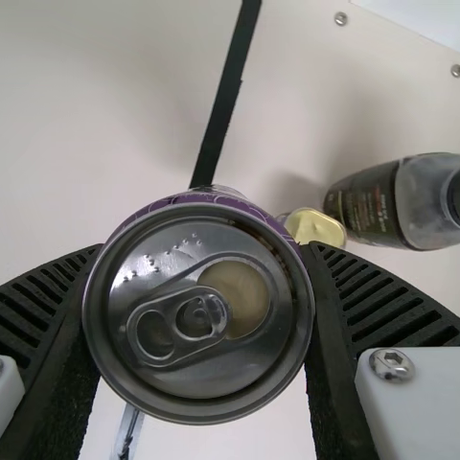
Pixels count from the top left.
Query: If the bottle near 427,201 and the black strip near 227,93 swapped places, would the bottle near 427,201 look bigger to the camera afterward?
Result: no
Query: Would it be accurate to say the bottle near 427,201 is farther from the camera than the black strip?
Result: no
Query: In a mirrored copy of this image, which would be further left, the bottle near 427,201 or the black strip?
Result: the bottle
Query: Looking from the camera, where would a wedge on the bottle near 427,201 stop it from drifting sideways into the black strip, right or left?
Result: left
